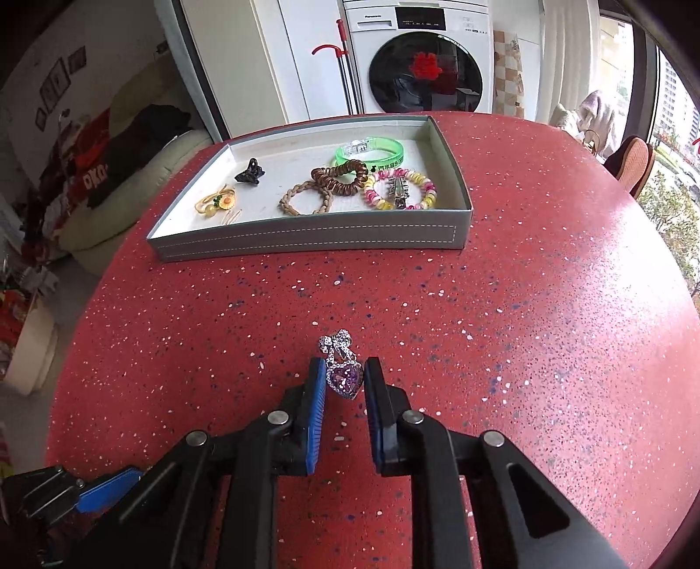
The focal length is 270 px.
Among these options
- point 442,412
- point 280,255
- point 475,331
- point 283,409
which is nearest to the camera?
point 283,409

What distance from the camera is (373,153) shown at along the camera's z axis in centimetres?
28.3

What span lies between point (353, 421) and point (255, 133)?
519 millimetres

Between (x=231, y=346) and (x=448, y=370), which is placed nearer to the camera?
(x=448, y=370)

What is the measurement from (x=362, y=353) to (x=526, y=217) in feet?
0.627

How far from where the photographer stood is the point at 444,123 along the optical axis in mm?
332

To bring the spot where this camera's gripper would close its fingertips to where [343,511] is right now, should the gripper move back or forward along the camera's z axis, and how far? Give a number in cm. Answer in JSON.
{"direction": "back", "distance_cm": 2.4}

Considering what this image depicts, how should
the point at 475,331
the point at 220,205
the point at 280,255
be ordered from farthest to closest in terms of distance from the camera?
the point at 220,205 > the point at 280,255 > the point at 475,331

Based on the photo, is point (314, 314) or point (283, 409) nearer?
point (283, 409)

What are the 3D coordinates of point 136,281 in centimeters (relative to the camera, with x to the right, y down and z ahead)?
(-23.8, -2.0, 24.5)

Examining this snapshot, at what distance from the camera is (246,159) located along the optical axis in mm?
349

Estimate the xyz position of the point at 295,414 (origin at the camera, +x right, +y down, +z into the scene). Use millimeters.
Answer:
(-15, 37, 81)

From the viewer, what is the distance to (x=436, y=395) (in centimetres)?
13.2

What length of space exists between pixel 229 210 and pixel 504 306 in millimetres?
277

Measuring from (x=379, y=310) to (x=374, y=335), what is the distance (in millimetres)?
18

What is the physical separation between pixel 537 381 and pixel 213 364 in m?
0.206

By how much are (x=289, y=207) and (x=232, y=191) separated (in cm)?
10.8

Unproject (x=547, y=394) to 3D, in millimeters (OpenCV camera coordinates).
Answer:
(119, 55, 115)

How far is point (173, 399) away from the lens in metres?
0.155

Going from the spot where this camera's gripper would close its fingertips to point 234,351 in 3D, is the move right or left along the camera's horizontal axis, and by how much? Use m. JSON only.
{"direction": "left", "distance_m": 0.074}

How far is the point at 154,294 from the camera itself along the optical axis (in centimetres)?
22.2

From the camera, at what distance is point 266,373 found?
15.7cm

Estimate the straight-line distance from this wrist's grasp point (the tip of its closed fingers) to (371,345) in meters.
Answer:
0.032

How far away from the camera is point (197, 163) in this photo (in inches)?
16.65

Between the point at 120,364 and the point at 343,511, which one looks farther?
the point at 120,364

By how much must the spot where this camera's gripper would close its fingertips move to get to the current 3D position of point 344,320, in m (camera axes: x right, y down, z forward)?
(0.000, -0.023, 0.040)

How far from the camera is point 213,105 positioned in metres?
0.771
